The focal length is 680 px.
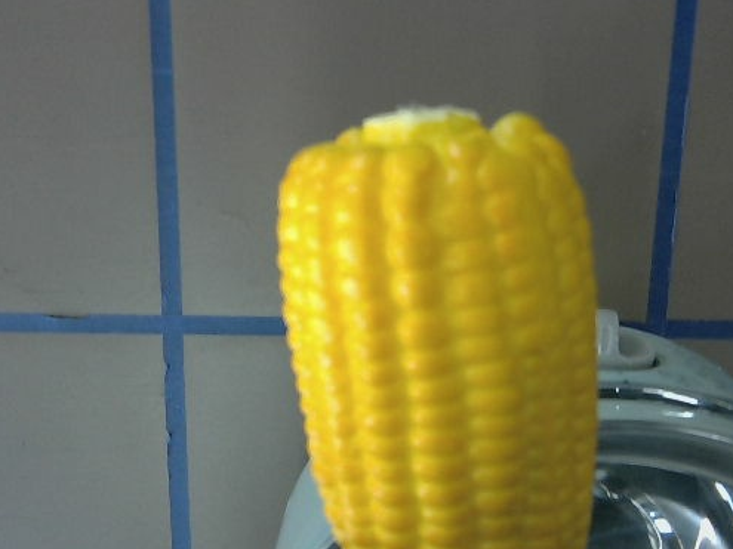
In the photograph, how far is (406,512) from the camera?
0.336ft

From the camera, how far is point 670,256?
0.33m

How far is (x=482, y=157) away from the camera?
0.10 meters

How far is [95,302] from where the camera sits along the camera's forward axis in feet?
1.14

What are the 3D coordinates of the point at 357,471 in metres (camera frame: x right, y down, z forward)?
(-0.001, 0.030, 0.104)

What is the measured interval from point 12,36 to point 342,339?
12.02 inches

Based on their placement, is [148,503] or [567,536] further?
[148,503]

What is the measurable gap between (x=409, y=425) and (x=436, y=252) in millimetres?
26

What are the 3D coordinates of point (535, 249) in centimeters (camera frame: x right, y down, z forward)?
(2.4, -0.4, 9.5)

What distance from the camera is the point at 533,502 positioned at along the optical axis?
0.10 metres

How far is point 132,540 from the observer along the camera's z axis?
36.6 cm

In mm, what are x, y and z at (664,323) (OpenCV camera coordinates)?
(149, 24, 335)

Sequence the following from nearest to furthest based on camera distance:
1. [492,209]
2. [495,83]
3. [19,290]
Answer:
1. [492,209]
2. [495,83]
3. [19,290]

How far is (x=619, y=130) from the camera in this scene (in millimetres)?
322

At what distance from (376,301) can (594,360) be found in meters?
0.04

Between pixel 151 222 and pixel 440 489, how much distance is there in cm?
27.2

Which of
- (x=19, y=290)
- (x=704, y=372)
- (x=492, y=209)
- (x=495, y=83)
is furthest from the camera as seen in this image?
(x=19, y=290)

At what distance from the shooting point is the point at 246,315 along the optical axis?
34.4cm

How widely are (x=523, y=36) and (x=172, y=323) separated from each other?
21.8 centimetres

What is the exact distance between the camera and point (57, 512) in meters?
0.36

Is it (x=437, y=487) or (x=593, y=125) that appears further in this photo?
(x=593, y=125)

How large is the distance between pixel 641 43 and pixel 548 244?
26.3 centimetres
